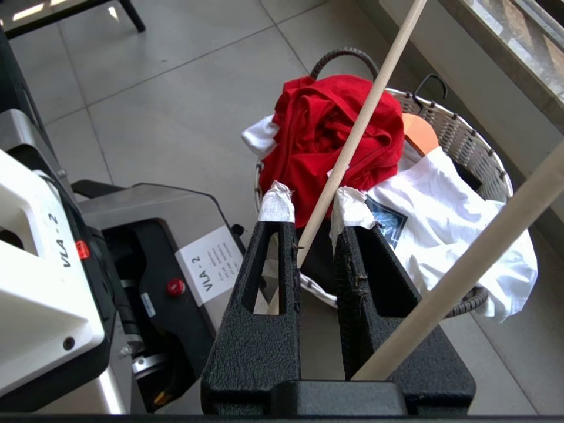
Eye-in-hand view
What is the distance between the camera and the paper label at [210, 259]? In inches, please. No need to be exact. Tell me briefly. In this image, the depth of the paper label at [210, 259] is roughly 24 in.
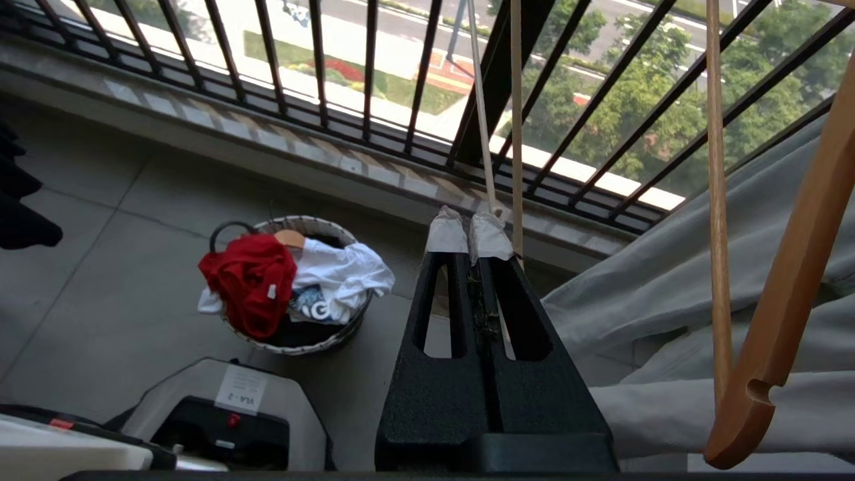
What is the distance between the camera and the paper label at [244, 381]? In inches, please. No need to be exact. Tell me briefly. In this image, the depth of the paper label at [244, 381] is roughly 41 in.
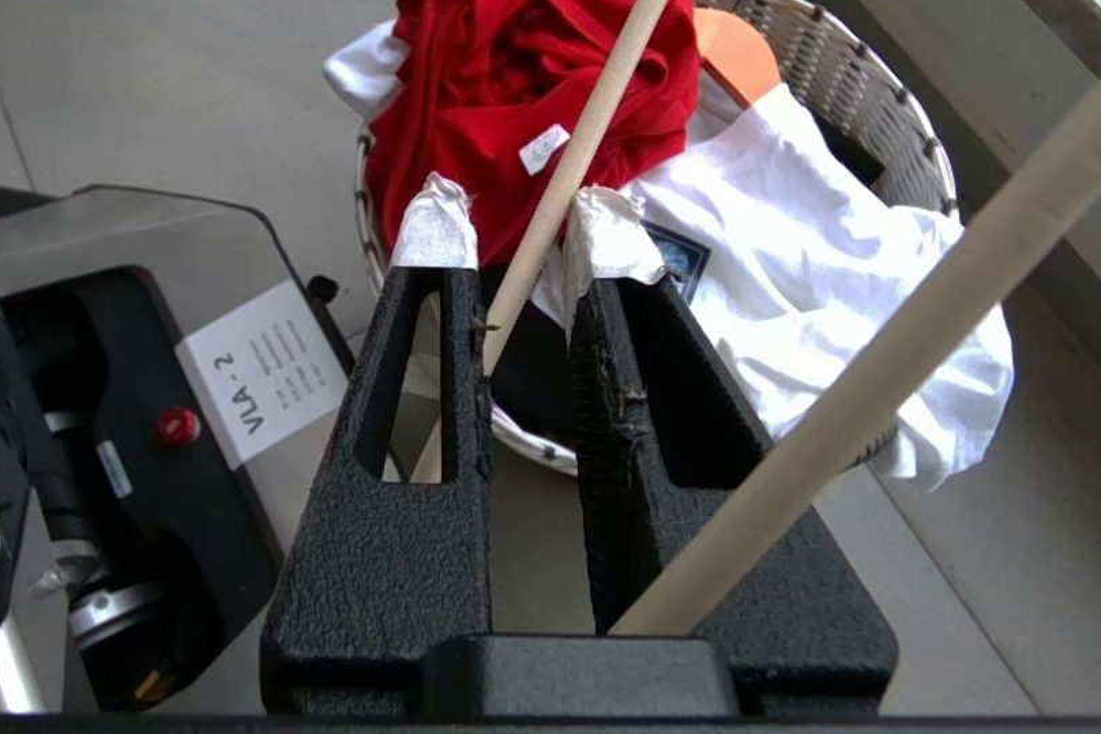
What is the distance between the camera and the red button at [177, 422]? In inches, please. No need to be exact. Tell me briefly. In this image, the depth of the red button at [177, 422] is roughly 24 in.
